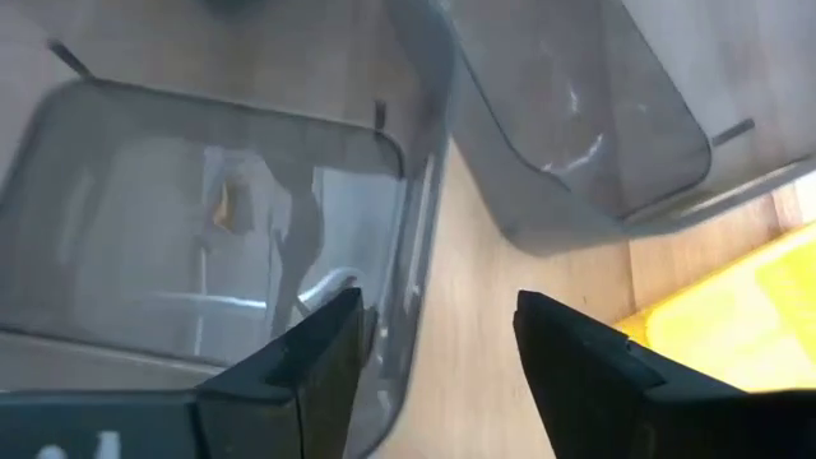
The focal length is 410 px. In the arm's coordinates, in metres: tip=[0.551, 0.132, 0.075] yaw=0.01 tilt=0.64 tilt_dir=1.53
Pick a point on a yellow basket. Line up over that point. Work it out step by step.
Yellow basket: at (732, 327)
Where the gripper would land: (422, 322)
Gap right in the image ≈ 0.147 m
Gap up in the image ≈ -0.001 m
Image right, in the arm's axes = (cos(yaw), sin(yaw)) = (cos(0.01), sin(0.01)) = (1.000, 0.010)
Image up, in the arm's axes = (-sin(yaw), cos(yaw)) = (-0.010, 1.000)
Move = gap right · image right + gap up · image up = 0.147 · (1.000, 0.010) + (-0.001) · (-0.010, 1.000) = (0.147, 0.000) m
Target = tip + move = (0.551, 0.132) + (0.147, 0.000) = (0.698, 0.132) m
Length of the move = √(0.147² + 0.000²) = 0.147 m
Lined up before moving (within 0.02 m)? 0.147 ≥ 0.02, so no
